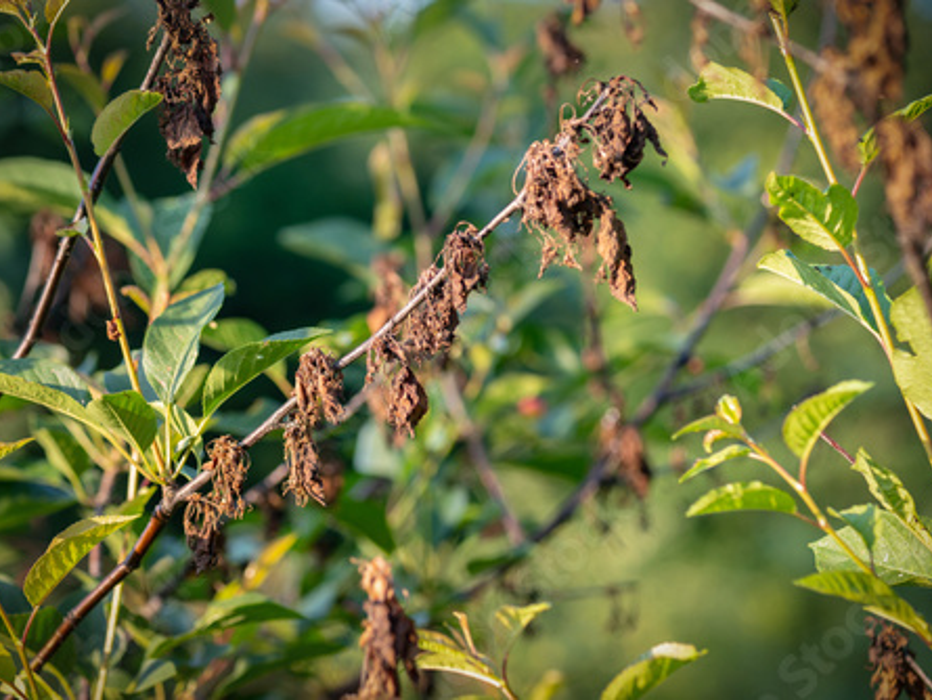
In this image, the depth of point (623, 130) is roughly 38.1 centimetres.
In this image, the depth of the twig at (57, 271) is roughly 43.0 centimetres.
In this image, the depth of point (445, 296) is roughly 38.6 centimetres.
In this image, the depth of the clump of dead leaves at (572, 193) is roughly 37.6 centimetres.
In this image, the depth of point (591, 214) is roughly 38.5 centimetres.
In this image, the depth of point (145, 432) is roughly 41.9 centimetres.
